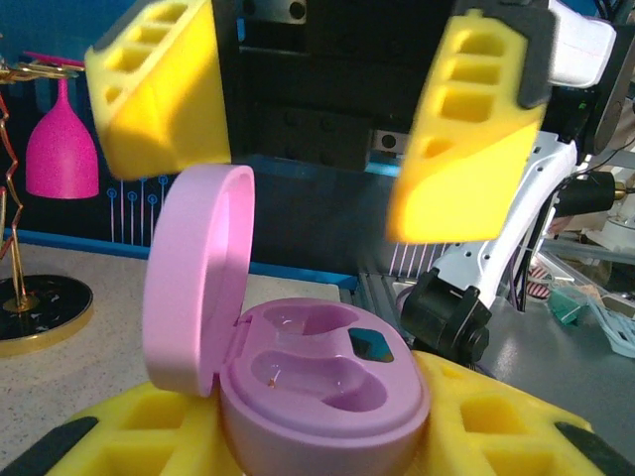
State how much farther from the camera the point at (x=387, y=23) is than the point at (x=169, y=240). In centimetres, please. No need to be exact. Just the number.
7

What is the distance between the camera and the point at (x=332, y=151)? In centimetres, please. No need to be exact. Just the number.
16

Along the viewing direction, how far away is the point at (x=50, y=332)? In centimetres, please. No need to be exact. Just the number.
44

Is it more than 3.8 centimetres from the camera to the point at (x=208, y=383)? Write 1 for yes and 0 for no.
1

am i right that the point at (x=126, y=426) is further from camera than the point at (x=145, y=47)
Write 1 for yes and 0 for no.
0

